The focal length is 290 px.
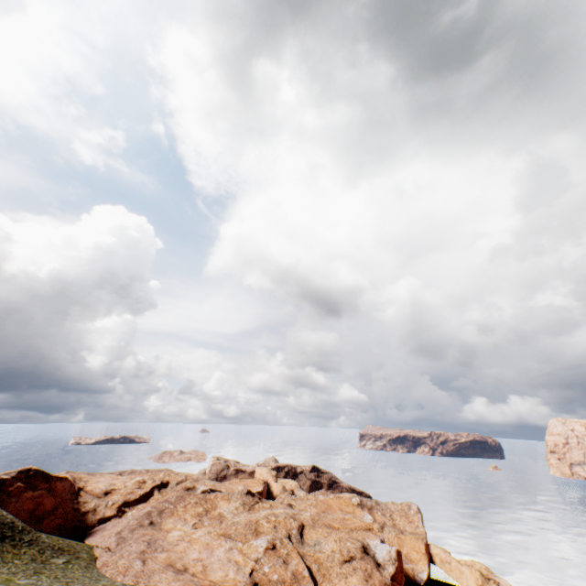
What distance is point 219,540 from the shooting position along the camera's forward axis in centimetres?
3600

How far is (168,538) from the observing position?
35.5 meters

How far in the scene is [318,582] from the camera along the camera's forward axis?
1238 inches

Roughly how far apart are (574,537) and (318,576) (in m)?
82.3

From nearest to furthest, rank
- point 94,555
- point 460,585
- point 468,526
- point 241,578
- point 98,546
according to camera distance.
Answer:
point 241,578
point 94,555
point 98,546
point 460,585
point 468,526

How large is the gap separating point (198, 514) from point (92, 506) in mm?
19737

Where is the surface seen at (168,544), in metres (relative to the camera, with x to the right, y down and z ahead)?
(-14.53, 29.22, 34.06)

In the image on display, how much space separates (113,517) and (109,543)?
21248 millimetres

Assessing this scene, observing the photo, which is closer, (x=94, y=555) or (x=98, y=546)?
(x=94, y=555)

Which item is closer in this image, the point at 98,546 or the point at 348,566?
the point at 348,566

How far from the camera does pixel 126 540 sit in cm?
3469

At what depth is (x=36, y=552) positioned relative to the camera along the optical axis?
27.4 m

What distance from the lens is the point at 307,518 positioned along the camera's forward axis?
45.4 metres

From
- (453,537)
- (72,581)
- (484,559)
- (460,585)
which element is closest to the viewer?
(72,581)

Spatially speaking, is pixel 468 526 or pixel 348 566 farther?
pixel 468 526

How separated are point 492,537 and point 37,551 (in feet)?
294

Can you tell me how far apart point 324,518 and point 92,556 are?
3123 centimetres

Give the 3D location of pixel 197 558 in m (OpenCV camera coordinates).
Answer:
(-10.35, 28.77, 31.69)

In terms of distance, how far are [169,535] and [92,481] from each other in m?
41.7

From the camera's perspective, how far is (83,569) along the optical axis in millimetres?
27250

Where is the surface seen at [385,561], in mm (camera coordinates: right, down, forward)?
(10472, 30582, 33344)

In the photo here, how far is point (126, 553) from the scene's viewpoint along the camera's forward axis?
30547mm

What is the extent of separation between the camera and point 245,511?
50.9 meters
